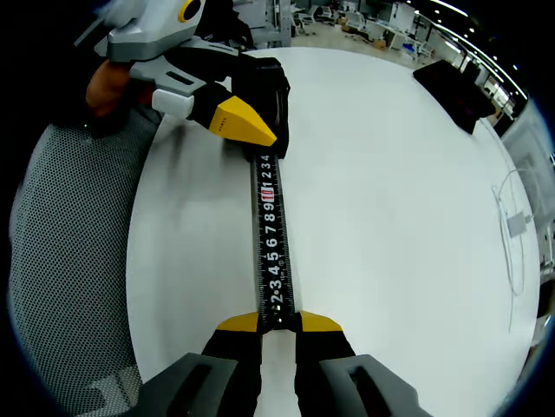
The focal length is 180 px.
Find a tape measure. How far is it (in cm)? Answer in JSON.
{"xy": [276, 301], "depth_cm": 10.7}
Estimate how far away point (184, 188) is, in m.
0.168
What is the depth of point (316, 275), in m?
0.136
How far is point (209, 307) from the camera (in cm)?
12.9
